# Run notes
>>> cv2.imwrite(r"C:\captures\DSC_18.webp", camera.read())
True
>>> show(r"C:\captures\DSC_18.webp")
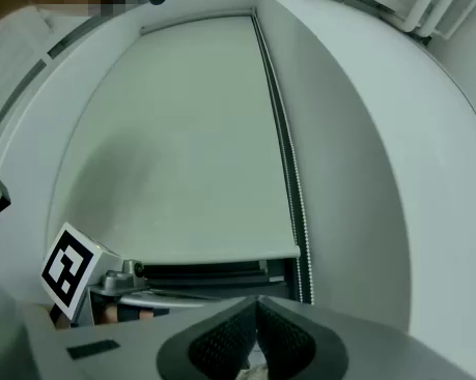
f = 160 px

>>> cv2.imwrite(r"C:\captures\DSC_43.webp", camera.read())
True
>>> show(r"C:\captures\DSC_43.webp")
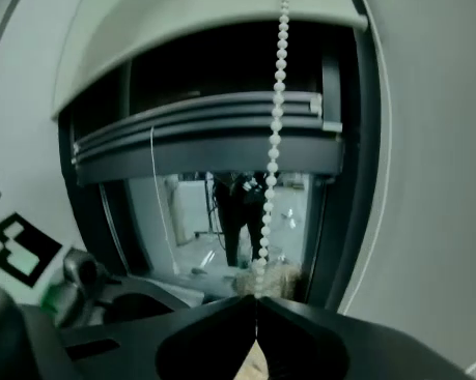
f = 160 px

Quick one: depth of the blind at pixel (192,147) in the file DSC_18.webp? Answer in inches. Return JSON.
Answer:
{"value_in": 15.4}
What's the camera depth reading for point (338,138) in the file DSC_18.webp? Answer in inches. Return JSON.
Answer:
{"value_in": 6.7}
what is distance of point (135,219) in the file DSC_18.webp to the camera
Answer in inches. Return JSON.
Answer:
{"value_in": 13.7}
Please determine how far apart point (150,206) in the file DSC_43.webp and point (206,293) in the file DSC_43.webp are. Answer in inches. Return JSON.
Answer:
{"value_in": 14.9}
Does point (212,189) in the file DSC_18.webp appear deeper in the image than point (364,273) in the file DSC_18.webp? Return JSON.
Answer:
{"value": true}
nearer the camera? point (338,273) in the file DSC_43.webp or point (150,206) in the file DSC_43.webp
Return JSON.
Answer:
{"value": "point (338,273) in the file DSC_43.webp"}
